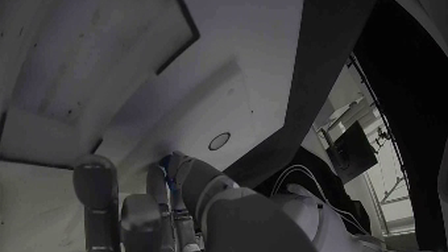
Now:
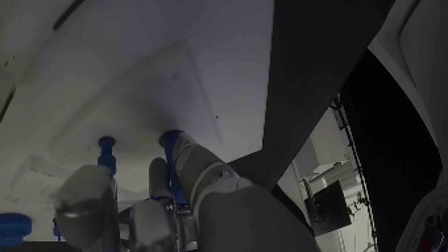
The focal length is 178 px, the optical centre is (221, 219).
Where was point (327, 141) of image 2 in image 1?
[340, 88]
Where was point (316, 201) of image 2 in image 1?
[338, 147]
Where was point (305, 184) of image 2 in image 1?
[323, 133]
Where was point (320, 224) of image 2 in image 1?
[346, 171]
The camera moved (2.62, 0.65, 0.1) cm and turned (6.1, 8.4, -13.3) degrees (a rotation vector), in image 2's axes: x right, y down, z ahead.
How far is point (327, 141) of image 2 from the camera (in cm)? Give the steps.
In image 1: (340, 88)
Lens distortion: too large to triangulate
Depth: about 130.0 cm
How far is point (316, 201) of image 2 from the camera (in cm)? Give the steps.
In image 1: (338, 147)
Lens distortion: too large to triangulate
Depth: about 162.1 cm
